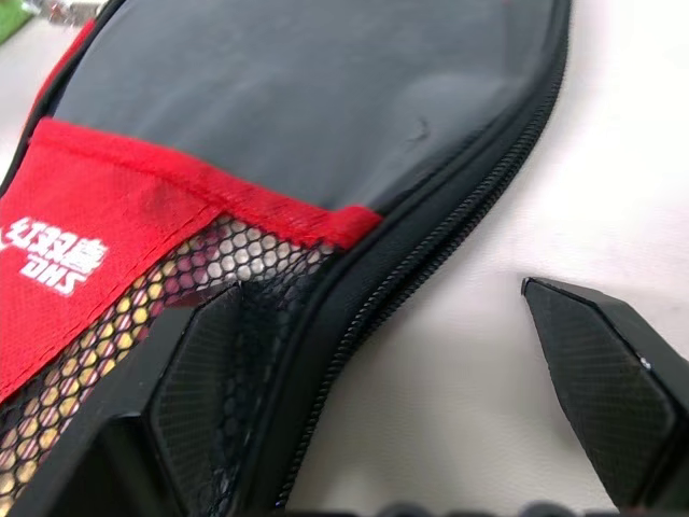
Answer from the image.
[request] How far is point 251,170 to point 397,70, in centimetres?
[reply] 5.0 cm
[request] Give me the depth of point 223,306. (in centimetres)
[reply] 8.7 cm
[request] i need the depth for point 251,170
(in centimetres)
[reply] 11.5 cm
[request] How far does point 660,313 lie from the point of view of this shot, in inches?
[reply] 3.8 in
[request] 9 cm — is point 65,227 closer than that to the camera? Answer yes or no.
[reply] no
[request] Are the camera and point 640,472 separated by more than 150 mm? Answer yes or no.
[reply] no
